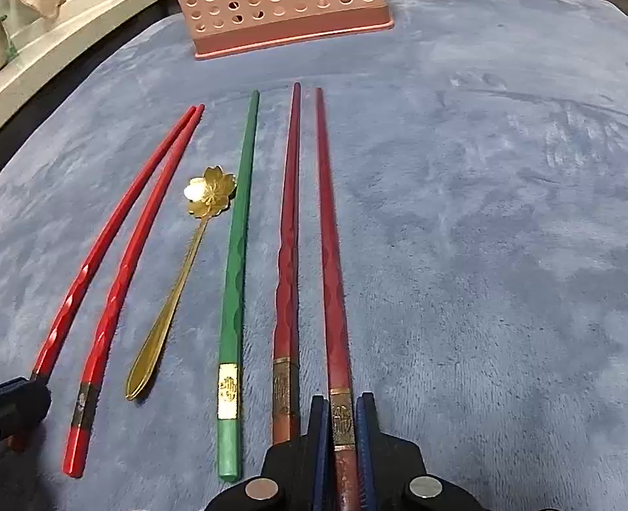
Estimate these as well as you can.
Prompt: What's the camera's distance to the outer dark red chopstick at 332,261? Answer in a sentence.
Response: Looking through the camera, the outer dark red chopstick at 332,261 is about 6.3 in away.

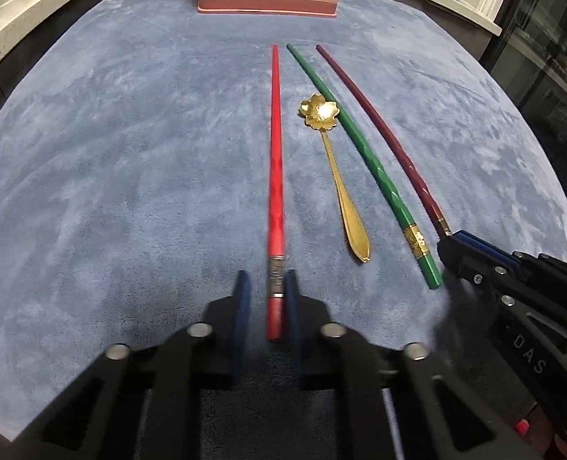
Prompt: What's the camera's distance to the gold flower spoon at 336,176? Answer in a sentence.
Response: Looking through the camera, the gold flower spoon at 336,176 is about 6.3 in away.

